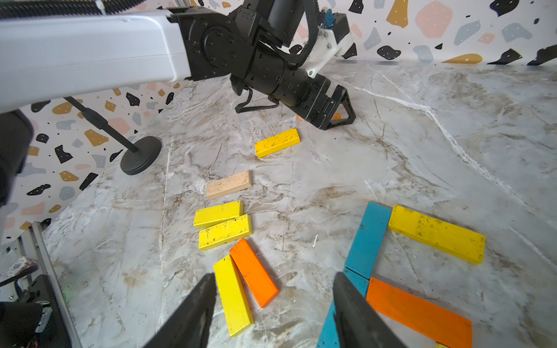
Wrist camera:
* **left or right from the jaws to the orange block at (x=260, y=283):** left
* **Euclidean distance to the yellow block at (x=438, y=233) from fingertips:** 23cm
* **the slanted yellow plank at (x=235, y=228) approach depth from the fingertips:** 18cm
* **end effector approach offset of the orange block at (x=260, y=283):** 11cm
